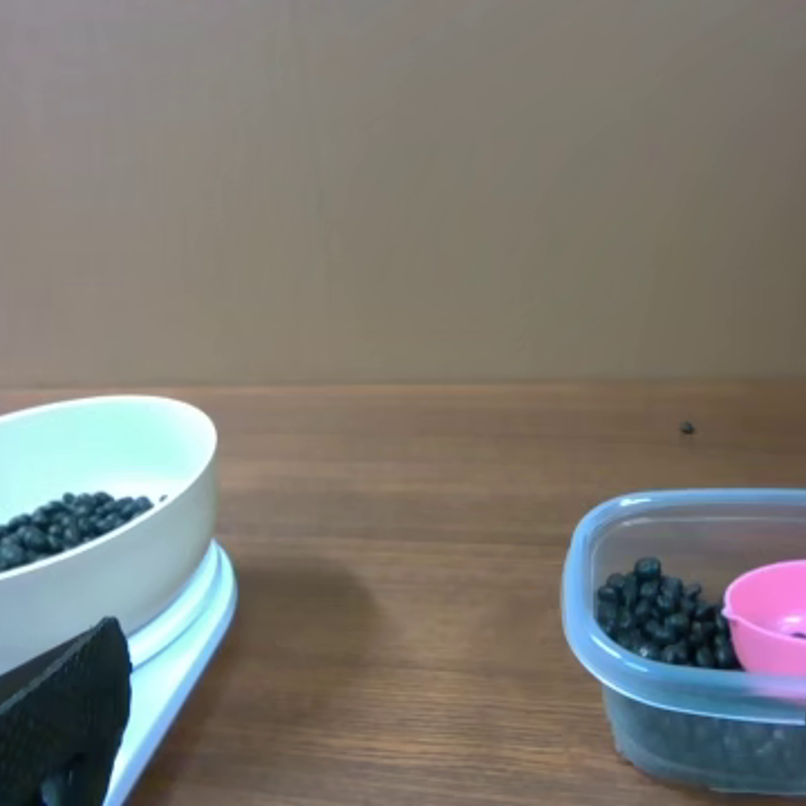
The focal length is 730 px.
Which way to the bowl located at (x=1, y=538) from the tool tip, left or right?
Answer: Left
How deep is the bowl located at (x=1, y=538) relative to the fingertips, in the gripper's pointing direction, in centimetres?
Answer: About 22.8 cm
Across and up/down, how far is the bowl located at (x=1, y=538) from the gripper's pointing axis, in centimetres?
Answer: 24.5 cm left; 14.2 cm down
